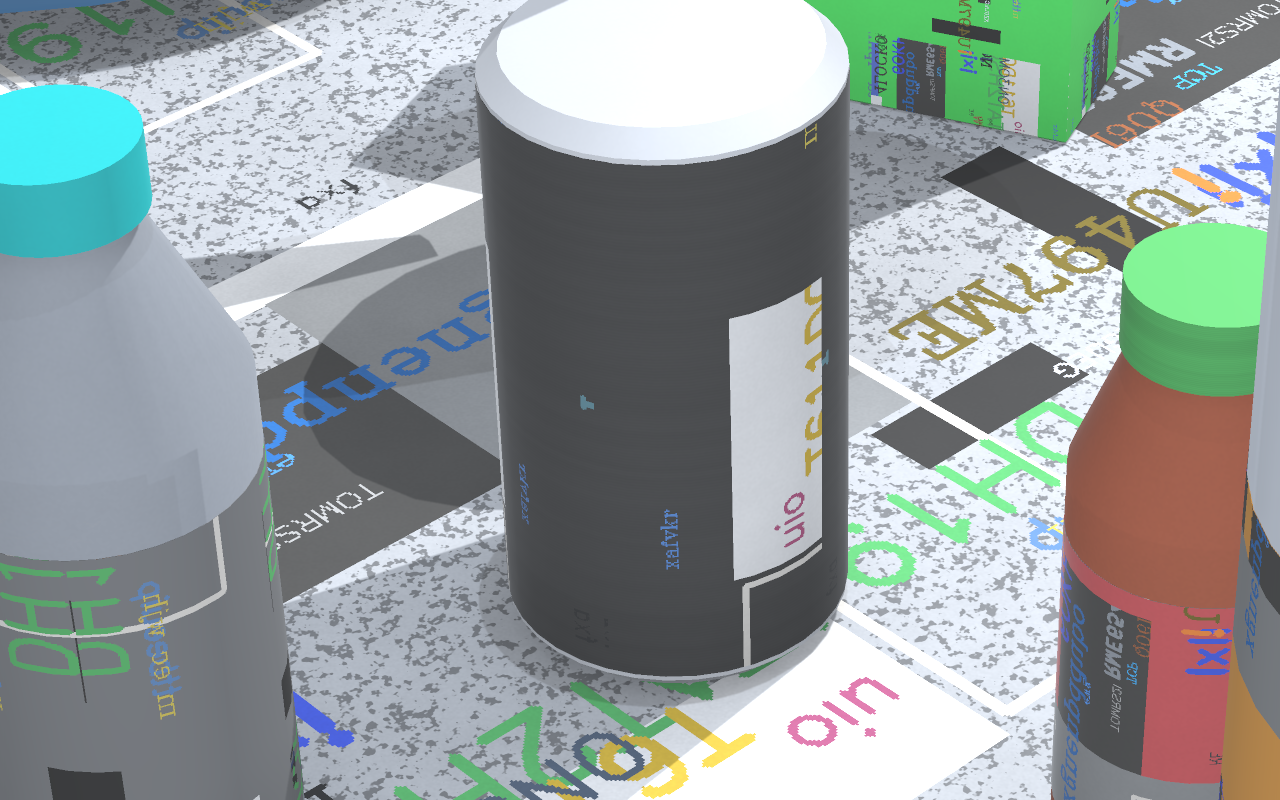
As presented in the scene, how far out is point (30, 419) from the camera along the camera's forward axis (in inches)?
21.71

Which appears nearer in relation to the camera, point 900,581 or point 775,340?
point 775,340

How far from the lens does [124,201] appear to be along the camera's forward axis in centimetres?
54.6

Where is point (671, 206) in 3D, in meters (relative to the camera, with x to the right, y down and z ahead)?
(0.005, -0.033, 0.607)

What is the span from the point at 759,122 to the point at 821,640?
12.1 centimetres

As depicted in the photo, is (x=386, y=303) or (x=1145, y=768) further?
(x=386, y=303)

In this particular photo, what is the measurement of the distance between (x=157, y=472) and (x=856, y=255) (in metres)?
0.27

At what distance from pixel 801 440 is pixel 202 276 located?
19.6 centimetres

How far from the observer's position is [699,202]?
607mm

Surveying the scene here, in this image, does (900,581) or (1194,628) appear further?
(900,581)

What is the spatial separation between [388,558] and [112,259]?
169mm

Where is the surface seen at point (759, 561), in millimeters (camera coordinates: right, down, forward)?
(22, 30, 656)

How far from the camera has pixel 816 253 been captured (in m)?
0.63

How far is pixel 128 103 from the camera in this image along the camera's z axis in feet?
1.82

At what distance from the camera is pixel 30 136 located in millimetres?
548

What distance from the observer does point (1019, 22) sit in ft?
2.67

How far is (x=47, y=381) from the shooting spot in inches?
21.66
